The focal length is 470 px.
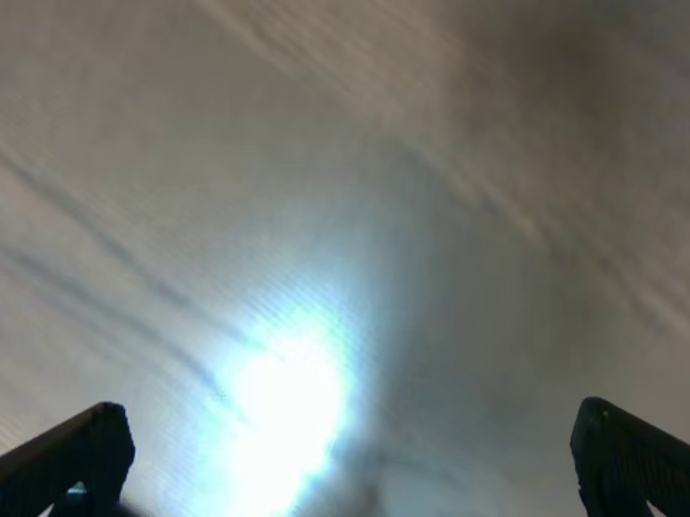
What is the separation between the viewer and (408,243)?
0.34 metres

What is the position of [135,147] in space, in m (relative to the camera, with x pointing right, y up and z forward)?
(-0.164, 0.087, 0.363)

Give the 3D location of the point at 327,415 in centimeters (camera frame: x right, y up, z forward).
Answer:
(-1.5, -12.6, 37.1)

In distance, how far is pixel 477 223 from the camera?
0.34 meters

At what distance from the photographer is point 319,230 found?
0.35 m

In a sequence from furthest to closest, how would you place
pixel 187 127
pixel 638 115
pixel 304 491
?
1. pixel 304 491
2. pixel 187 127
3. pixel 638 115

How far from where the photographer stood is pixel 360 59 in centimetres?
33.4

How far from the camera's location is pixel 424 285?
34.8 centimetres

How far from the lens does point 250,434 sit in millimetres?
382

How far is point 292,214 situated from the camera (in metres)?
0.35

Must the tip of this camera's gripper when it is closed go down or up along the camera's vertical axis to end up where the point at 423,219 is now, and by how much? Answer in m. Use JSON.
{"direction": "up", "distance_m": 0.063}

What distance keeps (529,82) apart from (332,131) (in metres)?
0.14

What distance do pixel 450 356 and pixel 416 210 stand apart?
0.372 feet

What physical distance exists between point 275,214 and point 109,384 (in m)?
0.21

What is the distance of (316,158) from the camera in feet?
1.14

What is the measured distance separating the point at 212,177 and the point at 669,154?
325mm

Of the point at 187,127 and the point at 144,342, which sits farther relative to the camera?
the point at 144,342

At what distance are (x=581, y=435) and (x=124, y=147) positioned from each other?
1.223 feet

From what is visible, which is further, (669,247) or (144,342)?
(144,342)

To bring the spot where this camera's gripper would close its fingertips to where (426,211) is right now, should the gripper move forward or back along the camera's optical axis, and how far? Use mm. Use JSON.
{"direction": "forward", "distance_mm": 246}

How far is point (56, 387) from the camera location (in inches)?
15.79

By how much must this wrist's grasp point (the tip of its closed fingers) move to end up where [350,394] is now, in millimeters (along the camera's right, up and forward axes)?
(6, -73, 271)

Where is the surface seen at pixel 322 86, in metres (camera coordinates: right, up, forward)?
(-0.016, 0.125, 0.339)

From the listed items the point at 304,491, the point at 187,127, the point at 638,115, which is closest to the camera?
the point at 638,115

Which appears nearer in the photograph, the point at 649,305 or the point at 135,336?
the point at 649,305

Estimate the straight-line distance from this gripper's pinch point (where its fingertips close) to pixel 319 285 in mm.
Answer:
264

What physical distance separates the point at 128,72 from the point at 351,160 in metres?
0.19
